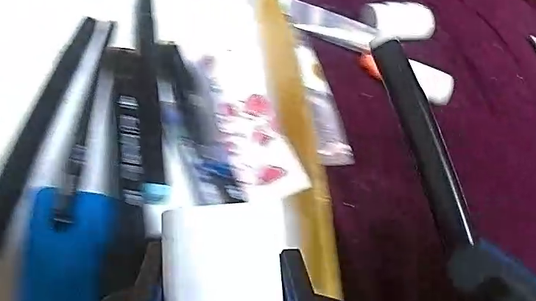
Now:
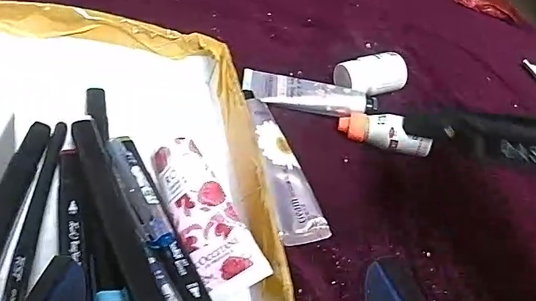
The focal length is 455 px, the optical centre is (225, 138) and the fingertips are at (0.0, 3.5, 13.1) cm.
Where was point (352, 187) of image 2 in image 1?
[370, 120]
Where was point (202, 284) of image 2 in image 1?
[238, 187]
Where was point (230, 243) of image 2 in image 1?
[269, 153]
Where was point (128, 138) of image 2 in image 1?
[173, 43]
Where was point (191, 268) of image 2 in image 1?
[229, 171]
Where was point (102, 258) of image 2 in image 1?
[151, 153]
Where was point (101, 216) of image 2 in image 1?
[151, 114]
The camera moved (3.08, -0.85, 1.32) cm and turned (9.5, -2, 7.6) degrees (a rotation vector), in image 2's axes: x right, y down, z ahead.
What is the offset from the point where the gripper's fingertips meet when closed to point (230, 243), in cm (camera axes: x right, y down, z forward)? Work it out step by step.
In image 1: (269, 153)
Lens distortion: small
Without the rotation = (269, 153) rotated by (-9.5, 2, -7.6) degrees = (293, 222)
Parallax in x = 293 - 230 = 63 px
Pixels from centre = 293 - 225 = 68 px
Depth = (focal length × move right - pixels from centre × move ahead) / parallax = (455 × 3.08 - 68 × 1.32) / 63 = (1401.4 - 89.76) / 63 = 1311.64 / 63 = 20.8 cm
Right of the camera = (x - centre x) × depth / focal length = (230 - 225) × 20.8 / 455 = 0.2 cm
Down from the camera = (y - centre y) × depth / focal length = (243 - 138) × 20.8 / 455 = 4.8 cm
Offset = (right, down, depth) - fingertips = (0.2, 4.8, 20.8) - (0.0, 3.5, 13.1) = (0.2, 1.3, 7.7) cm
Between the fingers? no
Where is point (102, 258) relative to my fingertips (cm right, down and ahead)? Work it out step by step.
In image 1: (151, 153)
Lens distortion: too large to triangulate
Depth ≈ 19.1 cm
Right of the camera ≈ -5.4 cm
Down from the camera ≈ 5.3 cm
Offset = (right, down, depth) - fingertips = (-5.4, 5.3, 19.1) - (0.0, 3.5, 13.1) = (-5.4, 1.8, 6.0) cm
Between the fingers? no
